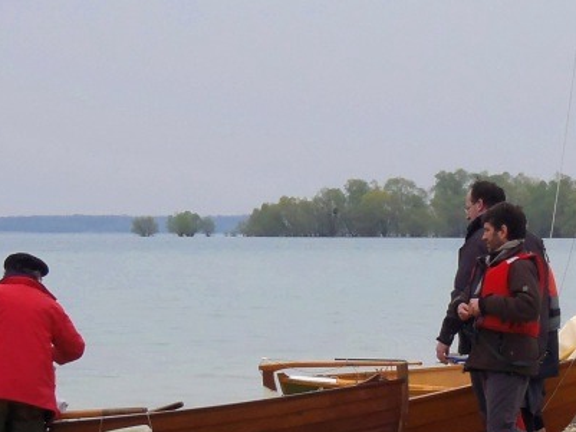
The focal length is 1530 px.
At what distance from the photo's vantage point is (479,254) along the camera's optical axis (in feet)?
31.9

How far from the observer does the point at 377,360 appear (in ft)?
45.6

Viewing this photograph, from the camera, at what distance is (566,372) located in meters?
12.4

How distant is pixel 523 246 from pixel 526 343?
588 millimetres

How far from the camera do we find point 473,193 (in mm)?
9744

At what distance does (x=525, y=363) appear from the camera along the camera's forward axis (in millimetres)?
8854

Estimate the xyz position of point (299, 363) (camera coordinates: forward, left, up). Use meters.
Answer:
(13.54, -0.10, -1.32)

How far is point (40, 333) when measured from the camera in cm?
989

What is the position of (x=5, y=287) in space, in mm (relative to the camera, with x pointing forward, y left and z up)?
(9915, 1814, -465)

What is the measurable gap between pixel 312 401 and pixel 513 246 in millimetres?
2309

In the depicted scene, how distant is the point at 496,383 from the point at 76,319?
36.9 m

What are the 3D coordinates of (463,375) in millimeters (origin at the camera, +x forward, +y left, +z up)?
(14569, -1685, -1534)

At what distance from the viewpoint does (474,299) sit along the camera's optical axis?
350 inches

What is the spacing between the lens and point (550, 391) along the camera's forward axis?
12384 millimetres

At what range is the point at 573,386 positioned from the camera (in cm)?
1251
